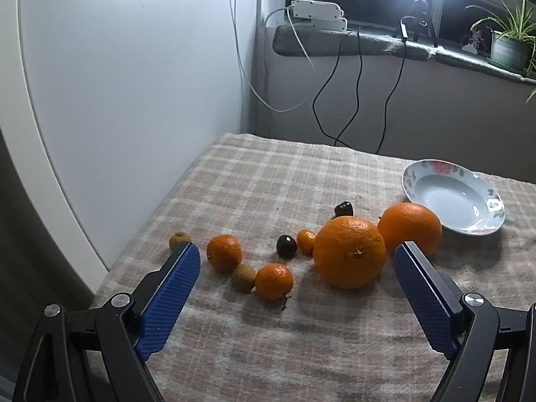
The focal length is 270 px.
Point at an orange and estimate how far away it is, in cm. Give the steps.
Pixel: (349, 247)
Edge pixels: (312, 252), (385, 252)
Size in pixels = 385 - 312 = 73 px
True size ≈ 7.2 cm
Distance = focal length * true size / size in pixels = 270 * 7.2 / 73 = 26.6 cm
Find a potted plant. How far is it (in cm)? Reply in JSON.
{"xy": [513, 46], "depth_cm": 56.4}
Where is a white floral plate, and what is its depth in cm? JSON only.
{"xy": [467, 206], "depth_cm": 36.9}
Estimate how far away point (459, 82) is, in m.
0.629
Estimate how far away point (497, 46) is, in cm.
61.6
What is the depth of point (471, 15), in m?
1.049
